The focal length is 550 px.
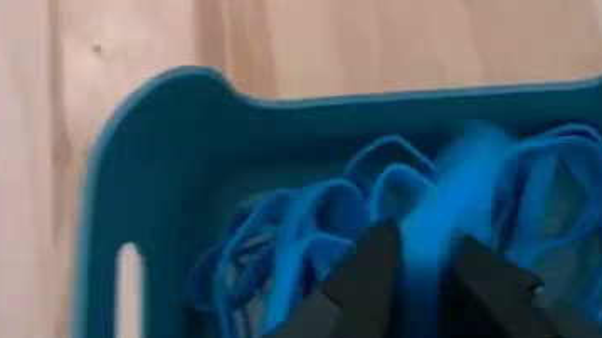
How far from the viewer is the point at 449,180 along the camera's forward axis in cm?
13.1

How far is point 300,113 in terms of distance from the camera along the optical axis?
137 mm

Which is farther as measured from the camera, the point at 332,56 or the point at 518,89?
the point at 332,56

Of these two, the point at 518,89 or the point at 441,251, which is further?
the point at 518,89

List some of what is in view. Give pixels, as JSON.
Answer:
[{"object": "blue band", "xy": [466, 179]}]

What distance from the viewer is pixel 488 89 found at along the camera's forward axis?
0.14m

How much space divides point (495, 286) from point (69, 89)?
0.15 metres

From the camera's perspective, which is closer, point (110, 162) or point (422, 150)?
point (110, 162)

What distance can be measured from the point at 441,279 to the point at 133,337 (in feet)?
0.34

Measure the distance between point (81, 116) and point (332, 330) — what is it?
0.14m

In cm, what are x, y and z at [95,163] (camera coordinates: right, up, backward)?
(-3.9, 0.1, -11.0)

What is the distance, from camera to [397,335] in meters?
0.08

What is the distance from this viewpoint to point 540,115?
14.2cm

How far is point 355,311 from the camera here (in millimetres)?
68

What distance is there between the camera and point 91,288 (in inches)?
4.18

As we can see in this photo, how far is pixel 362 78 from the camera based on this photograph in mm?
179

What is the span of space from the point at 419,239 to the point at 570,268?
8.0 cm

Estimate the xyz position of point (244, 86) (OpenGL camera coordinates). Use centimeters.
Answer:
(-1.8, 2.7, -18.0)
